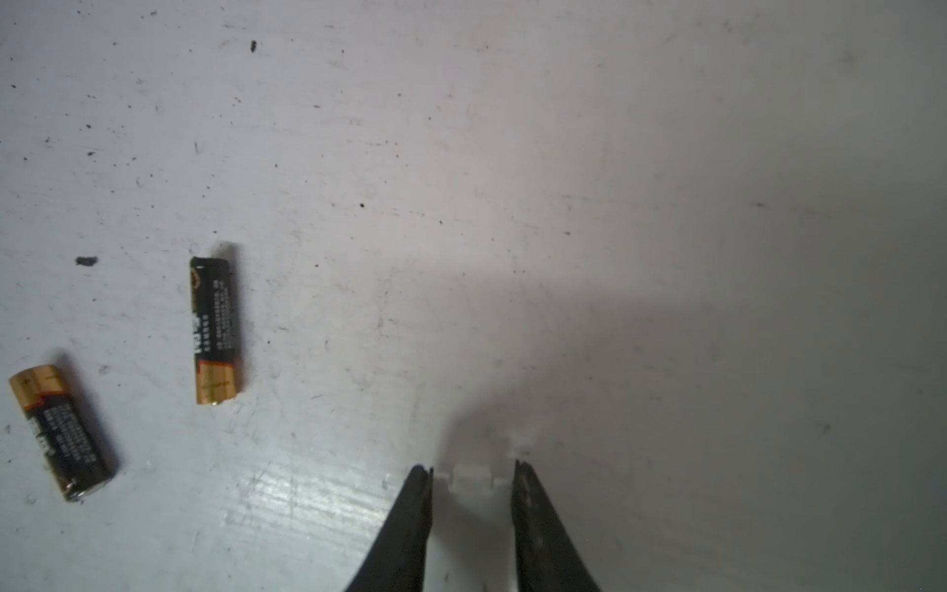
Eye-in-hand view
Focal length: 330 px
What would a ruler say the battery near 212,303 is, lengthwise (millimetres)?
It measures roughly 42 millimetres.
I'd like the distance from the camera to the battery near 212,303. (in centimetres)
The battery near 212,303 sits about 10.3 centimetres away.
